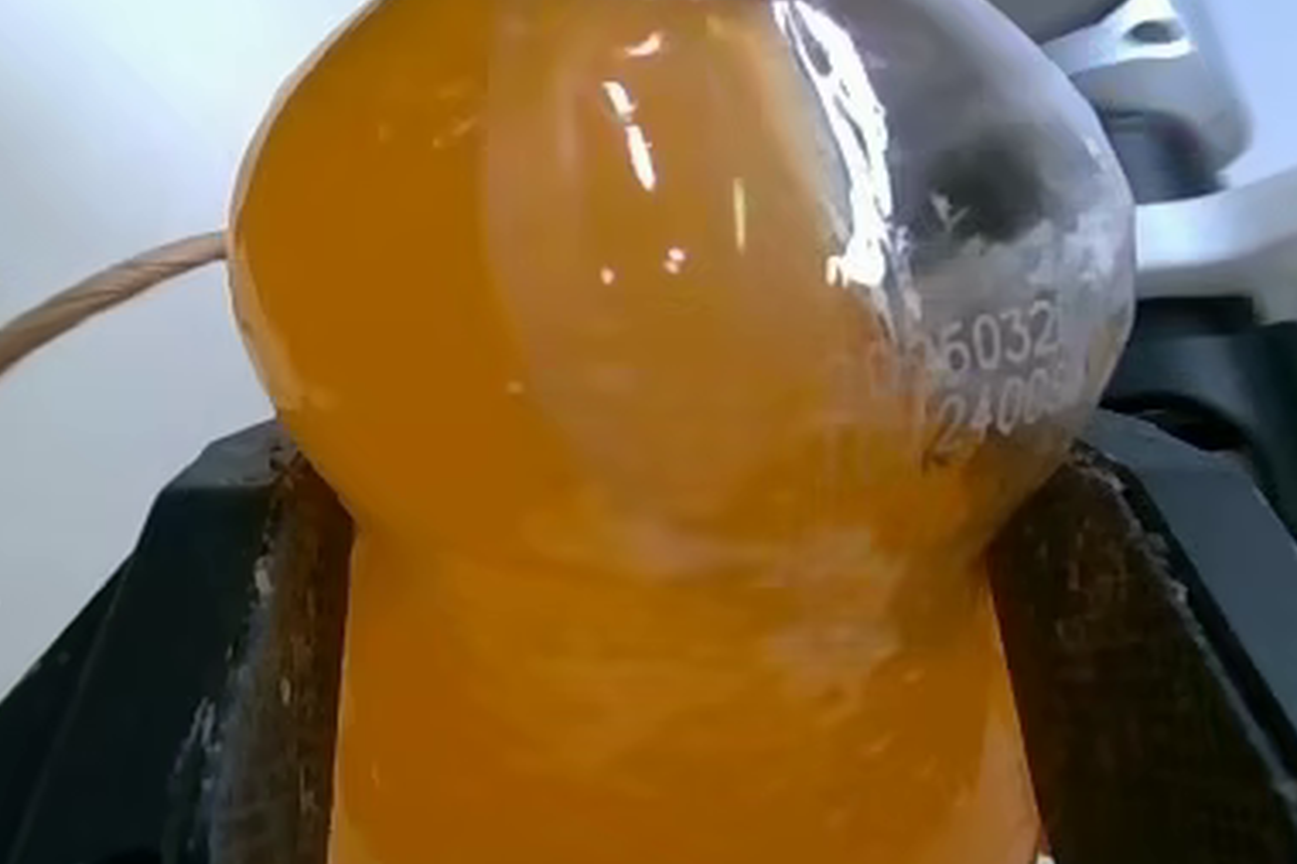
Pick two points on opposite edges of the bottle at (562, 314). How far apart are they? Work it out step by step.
Physical span ~ 5.4 cm
Edges: (240, 314), (1128, 314)
Span in pixels = 1128 - 240 = 888 px
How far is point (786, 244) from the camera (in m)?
0.07
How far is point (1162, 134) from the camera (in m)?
0.23
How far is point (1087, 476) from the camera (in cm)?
8.1
